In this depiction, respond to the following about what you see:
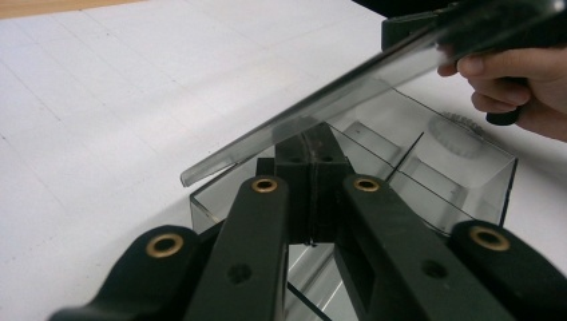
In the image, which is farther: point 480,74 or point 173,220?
point 480,74

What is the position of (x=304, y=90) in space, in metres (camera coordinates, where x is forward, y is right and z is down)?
(0.283, 0.022, -0.068)

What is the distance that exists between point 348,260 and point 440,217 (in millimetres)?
159

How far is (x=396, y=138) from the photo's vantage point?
0.260 m

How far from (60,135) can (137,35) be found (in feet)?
0.485

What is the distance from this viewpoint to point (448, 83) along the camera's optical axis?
0.365m

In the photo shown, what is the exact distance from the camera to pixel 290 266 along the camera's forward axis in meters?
0.159

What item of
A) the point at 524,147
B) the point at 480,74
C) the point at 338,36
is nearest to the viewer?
the point at 480,74

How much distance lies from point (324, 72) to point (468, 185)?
177 millimetres

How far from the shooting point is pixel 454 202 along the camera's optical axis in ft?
0.720

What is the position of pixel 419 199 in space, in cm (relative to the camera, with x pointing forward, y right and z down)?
(21.3, 10.1, 2.9)

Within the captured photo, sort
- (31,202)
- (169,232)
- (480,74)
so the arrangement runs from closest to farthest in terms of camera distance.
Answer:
(169,232), (31,202), (480,74)

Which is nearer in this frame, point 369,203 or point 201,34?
point 369,203

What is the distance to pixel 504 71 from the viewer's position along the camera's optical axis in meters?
0.206

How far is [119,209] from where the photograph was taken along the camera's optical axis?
162mm

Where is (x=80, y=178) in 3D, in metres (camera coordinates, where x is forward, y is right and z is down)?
(0.169, -0.118, 0.011)

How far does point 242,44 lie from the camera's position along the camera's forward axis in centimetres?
32.1

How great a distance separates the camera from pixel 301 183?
8.7cm

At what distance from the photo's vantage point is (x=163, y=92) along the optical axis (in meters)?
0.236

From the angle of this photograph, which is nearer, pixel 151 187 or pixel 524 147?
pixel 151 187

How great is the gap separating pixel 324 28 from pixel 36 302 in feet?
1.337

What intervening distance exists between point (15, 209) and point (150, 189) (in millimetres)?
65

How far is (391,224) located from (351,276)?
0.022 m
